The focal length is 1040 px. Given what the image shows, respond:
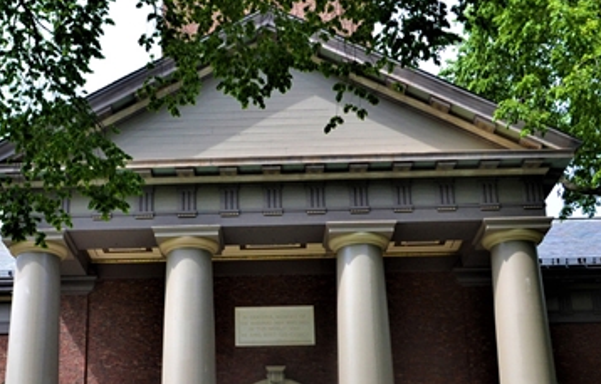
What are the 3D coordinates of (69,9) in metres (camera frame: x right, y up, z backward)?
(-3.00, 2.39, -13.48)

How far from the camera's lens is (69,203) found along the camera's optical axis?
79.3 feet

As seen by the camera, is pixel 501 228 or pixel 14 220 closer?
pixel 14 220

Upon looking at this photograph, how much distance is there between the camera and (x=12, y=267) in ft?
95.8

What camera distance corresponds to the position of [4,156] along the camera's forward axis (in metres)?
24.0

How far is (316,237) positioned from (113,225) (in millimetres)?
4853

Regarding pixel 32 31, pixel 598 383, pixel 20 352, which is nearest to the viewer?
pixel 32 31

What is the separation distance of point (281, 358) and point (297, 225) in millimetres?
4859

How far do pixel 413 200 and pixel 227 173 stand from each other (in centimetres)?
437

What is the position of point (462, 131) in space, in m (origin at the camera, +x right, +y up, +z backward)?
(3.78, 1.41, -24.97)

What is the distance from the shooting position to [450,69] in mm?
31811

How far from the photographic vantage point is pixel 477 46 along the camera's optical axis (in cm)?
2850

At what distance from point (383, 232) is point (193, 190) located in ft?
14.8

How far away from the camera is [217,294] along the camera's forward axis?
91.1 feet

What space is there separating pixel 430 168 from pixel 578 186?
14.3ft

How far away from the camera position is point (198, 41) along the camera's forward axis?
47.0 feet

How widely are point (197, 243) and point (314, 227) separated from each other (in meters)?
2.78

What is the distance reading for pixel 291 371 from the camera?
27.3 meters

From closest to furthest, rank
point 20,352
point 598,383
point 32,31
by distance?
point 32,31, point 20,352, point 598,383

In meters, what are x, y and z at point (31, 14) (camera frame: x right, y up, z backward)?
(-3.45, 2.28, -13.21)

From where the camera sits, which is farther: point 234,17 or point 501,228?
point 501,228

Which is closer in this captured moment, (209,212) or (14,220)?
(14,220)

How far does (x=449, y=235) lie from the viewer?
82.6 feet
